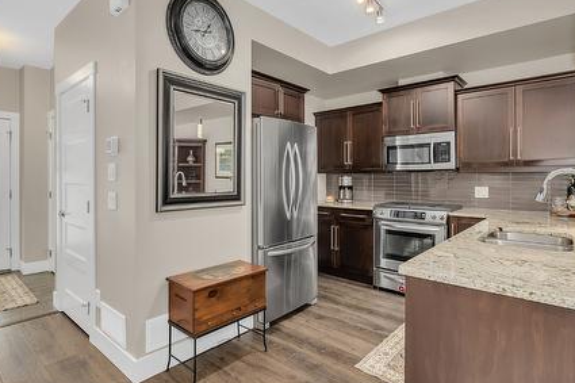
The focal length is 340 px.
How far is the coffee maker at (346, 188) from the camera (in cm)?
474.2
